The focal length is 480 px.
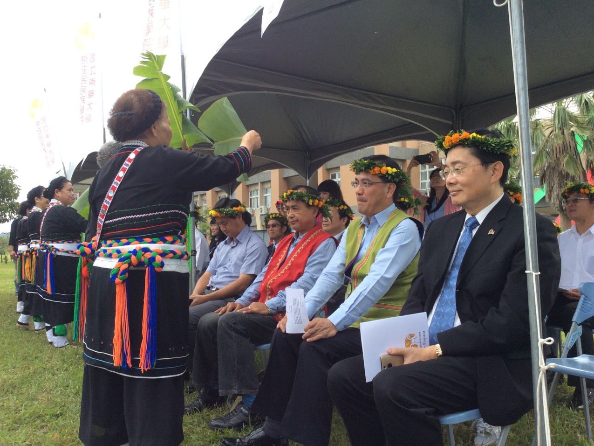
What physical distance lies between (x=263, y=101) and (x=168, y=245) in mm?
5129

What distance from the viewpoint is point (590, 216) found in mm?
4198

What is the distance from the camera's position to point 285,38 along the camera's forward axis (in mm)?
4473

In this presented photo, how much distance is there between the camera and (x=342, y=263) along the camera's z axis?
316 centimetres

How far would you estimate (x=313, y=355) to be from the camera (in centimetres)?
262

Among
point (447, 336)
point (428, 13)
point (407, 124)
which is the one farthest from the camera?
point (407, 124)

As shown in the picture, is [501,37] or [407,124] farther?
[407,124]

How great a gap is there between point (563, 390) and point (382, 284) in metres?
2.35

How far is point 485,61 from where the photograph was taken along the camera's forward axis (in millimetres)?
5023

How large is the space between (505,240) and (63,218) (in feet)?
17.4

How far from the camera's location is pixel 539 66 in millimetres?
4921

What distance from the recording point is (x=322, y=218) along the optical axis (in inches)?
185

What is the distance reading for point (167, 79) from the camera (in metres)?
3.31

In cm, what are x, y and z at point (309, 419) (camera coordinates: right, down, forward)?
(7, 104, 255)

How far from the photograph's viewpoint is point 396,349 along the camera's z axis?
2.10m

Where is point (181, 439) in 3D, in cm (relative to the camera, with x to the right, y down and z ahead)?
(-53, 100, 221)

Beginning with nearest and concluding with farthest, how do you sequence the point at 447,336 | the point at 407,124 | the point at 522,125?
the point at 522,125, the point at 447,336, the point at 407,124

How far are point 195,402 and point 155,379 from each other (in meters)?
1.72

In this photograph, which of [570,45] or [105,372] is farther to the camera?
[570,45]

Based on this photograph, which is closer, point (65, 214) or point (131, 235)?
point (131, 235)

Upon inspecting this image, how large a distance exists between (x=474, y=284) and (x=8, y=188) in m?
19.5

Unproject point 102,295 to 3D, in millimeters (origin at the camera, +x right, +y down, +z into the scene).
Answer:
(-890, 330, 2200)

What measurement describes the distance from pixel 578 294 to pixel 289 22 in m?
3.30
